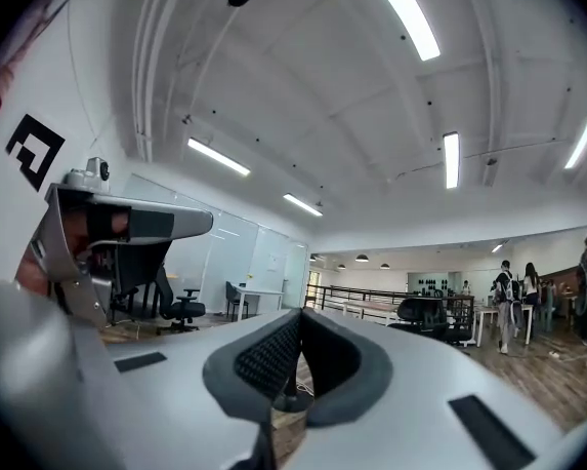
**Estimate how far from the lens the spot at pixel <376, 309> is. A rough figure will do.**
2.4 m

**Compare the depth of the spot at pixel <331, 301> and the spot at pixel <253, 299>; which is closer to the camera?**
the spot at pixel <253, 299>

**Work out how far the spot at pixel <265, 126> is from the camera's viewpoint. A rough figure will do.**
2.6 m

